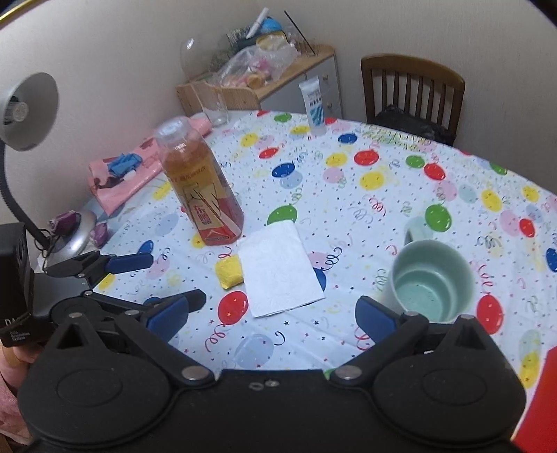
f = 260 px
the white cloth at (285,283) camera depth (cm) ... 31.0
the pale green cup camera depth (cm) ... 24.8
the white tube at (310,89) camera depth (cm) ... 43.2
the white cloth at (285,283) breadth (cm) ... 8.5
Euclidean distance the pale green cup at (430,277) to the white cloth at (285,283) (cm) ... 17.2
